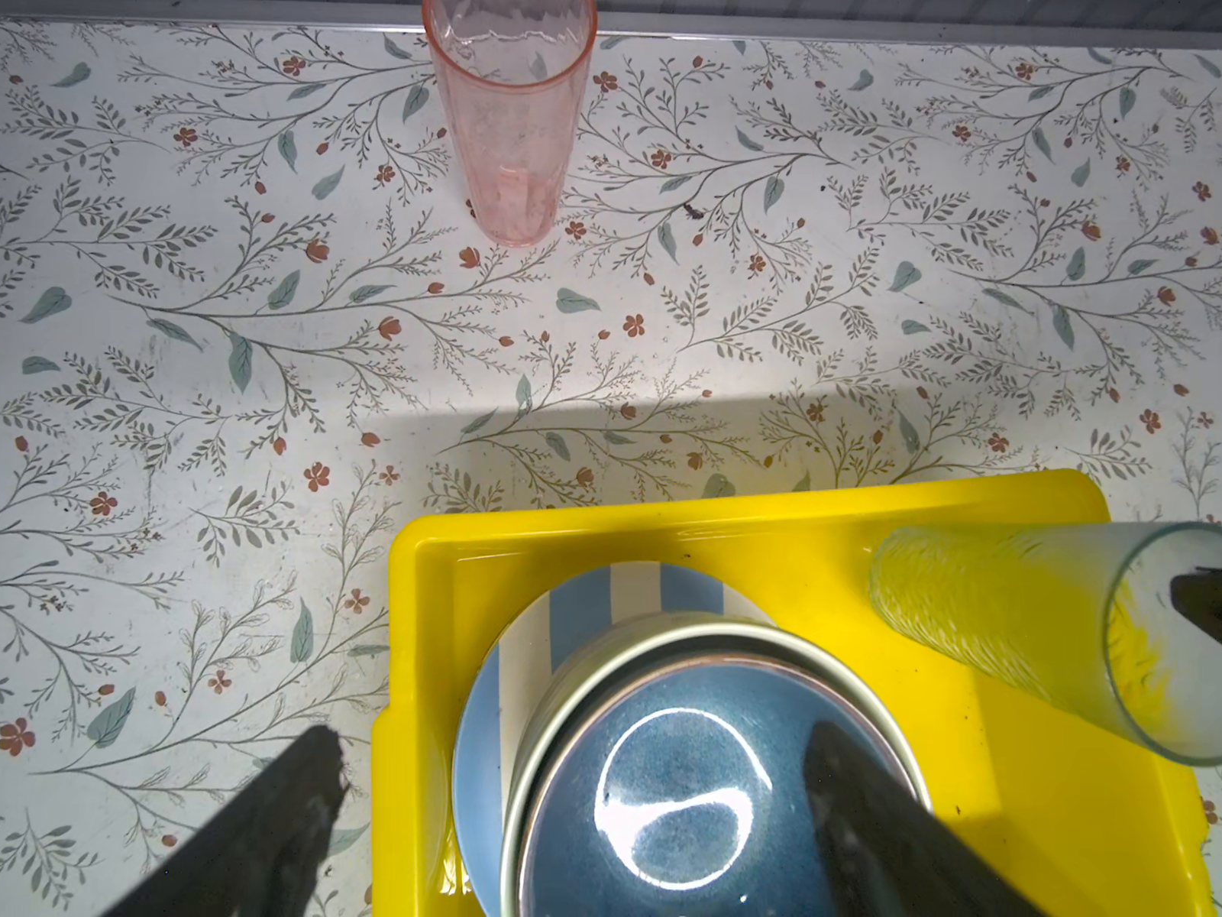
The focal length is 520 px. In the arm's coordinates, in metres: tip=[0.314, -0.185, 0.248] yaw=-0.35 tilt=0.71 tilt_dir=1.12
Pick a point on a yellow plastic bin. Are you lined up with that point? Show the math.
Yellow plastic bin: pixel (1073, 810)
Where the gripper would land if it went straight down: (533, 648)
Gap right in the image ≈ 0.297 m
Gap up in the image ≈ -0.084 m
Image right, in the arm's axes = (cos(yaw), sin(yaw)) = (cos(-0.35), sin(-0.35)) = (0.939, -0.343)
Image up, in the arm's axes = (-sin(yaw), cos(yaw)) = (0.343, 0.939)
Move = gap right × image right + gap up × image up = 0.297 × (0.939, -0.343) + (-0.084) × (0.343, 0.939) = (0.250, -0.181) m
Target = tip + move = (0.314, -0.185) + (0.250, -0.181) = (0.564, -0.366) m
Distance to move = √(0.250² + (-0.181)²) = 0.309 m
Lined up (within 0.02 m)? 0.309 ≥ 0.02, so no
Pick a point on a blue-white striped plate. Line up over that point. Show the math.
Blue-white striped plate: pixel (615, 594)
Where the gripper would land if it went straight down: (533, 648)
Gap right in the image ≈ 0.046 m
Gap up in the image ≈ 0.026 m
Image right, in the arm's axes = (cos(yaw), sin(yaw)) = (cos(-0.35), sin(-0.35)) = (0.939, -0.343)
Image up, in the arm's axes = (-sin(yaw), cos(yaw)) = (0.343, 0.939)
Move = gap right × image right + gap up × image up = 0.046 × (0.939, -0.343) + 0.026 × (0.343, 0.939) = (0.052, 0.009) m
Target = tip + move = (0.314, -0.185) + (0.052, 0.009) = (0.366, -0.176) m
Distance to move = √(0.052² + 0.009²) = 0.053 m
Already lined up (within 0.02 m)? 0.053 ≥ 0.02, so no
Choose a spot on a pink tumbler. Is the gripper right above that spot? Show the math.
Pink tumbler: pixel (502, 138)
Where the gripper would land if it went straight down: (533, 648)
Gap right in the image ≈ -0.020 m
Gap up in the image ≈ 0.241 m
Image right, in the arm's axes = (cos(yaw), sin(yaw)) = (cos(-0.35), sin(-0.35)) = (0.939, -0.343)
Image up, in the arm's axes = (-sin(yaw), cos(yaw)) = (0.343, 0.939)
Move = gap right × image right + gap up × image up = -0.020 × (0.939, -0.343) + 0.241 × (0.343, 0.939) = (0.064, 0.233) m
Target = tip + move = (0.314, -0.185) + (0.064, 0.233) = (0.378, 0.048) m
Distance to move = √(0.064² + 0.233²) = 0.242 m
Lined up (within 0.02 m)? 0.242 ≥ 0.02, so no
